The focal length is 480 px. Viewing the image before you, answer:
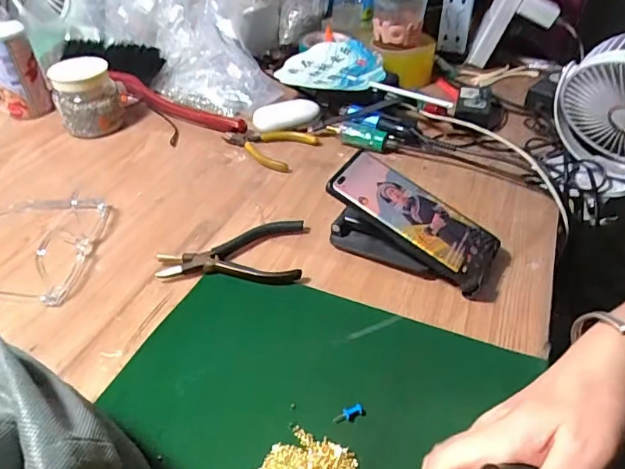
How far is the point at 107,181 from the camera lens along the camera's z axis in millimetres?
586

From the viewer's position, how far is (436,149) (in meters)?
0.589

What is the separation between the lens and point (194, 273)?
448mm

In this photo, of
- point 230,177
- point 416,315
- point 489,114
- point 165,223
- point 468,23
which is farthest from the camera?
point 468,23

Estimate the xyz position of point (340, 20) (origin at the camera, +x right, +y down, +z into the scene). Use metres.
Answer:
(0.049, -0.369, 0.820)

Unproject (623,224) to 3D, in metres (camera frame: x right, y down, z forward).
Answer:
(0.813, -0.025, 1.243)

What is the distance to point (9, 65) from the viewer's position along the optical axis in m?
0.655

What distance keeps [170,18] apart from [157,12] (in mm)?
26

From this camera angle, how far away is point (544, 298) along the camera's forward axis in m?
0.424

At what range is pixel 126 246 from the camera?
19.46 inches

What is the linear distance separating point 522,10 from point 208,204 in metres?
0.574

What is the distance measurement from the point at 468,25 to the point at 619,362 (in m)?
0.706

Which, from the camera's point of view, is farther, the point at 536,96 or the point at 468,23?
the point at 468,23

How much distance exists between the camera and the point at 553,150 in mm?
583

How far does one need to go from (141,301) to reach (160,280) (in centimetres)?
2.6

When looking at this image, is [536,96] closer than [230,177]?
No

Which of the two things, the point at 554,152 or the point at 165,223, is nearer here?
the point at 165,223

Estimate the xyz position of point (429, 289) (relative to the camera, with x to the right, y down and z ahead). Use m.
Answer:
(0.107, 0.051, 0.439)

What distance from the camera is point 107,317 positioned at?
1.382 ft

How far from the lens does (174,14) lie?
0.729 meters

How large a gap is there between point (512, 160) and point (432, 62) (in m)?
0.302

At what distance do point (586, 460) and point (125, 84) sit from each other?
2.375 ft

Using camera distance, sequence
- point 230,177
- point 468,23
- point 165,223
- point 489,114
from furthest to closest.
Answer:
point 468,23, point 489,114, point 230,177, point 165,223
